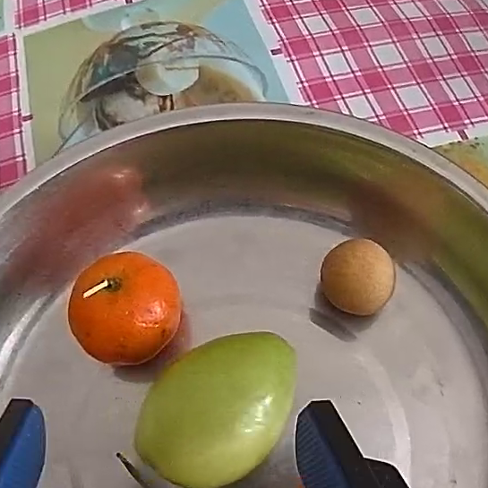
> If the robot was trying to centre the orange at (122, 311), did its aim overshoot to the left?
No
> If the picture were mirrored horizontally, on which side of the green fruit at (217, 411) would the orange at (122, 311) show up, left or right?
Right
